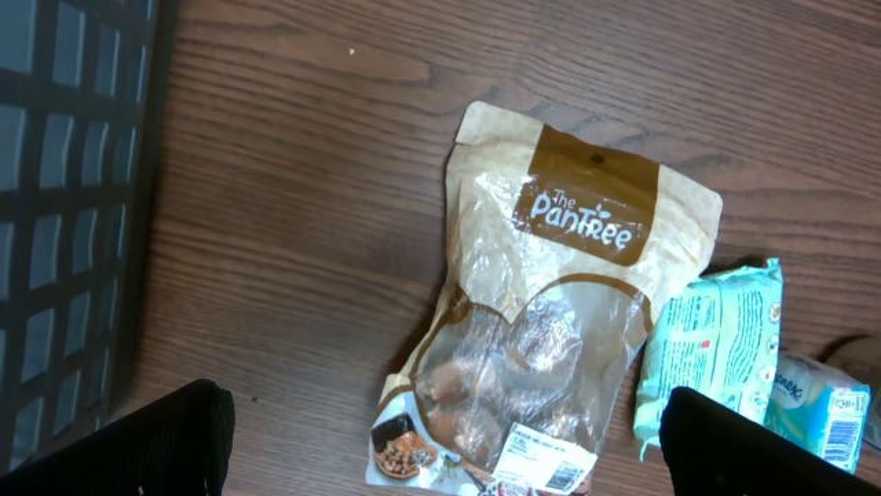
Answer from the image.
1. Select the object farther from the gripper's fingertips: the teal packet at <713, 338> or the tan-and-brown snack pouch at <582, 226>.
The teal packet
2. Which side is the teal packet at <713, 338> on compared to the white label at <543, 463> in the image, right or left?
Right
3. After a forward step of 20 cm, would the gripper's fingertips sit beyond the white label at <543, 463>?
Yes
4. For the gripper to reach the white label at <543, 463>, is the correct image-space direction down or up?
Down
